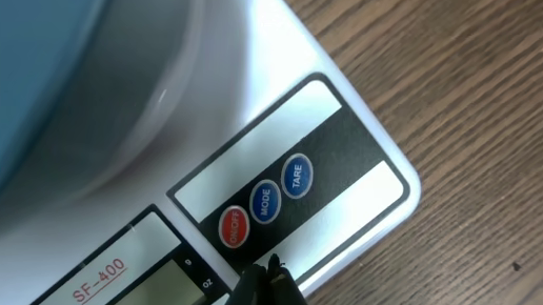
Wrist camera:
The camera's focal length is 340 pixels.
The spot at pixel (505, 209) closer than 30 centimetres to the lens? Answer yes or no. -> Yes.
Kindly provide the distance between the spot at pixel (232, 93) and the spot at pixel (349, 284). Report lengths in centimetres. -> 8.9 centimetres.
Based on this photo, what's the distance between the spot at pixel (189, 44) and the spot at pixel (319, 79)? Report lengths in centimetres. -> 4.5 centimetres.
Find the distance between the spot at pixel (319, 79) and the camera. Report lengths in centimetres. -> 11.7 centimetres.
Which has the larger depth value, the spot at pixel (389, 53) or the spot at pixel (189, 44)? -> The spot at pixel (389, 53).
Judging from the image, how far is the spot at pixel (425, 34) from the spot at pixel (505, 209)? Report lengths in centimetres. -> 7.7 centimetres.
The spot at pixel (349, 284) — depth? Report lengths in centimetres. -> 13.7 centimetres.
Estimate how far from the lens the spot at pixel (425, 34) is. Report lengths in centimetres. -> 13.6 centimetres.
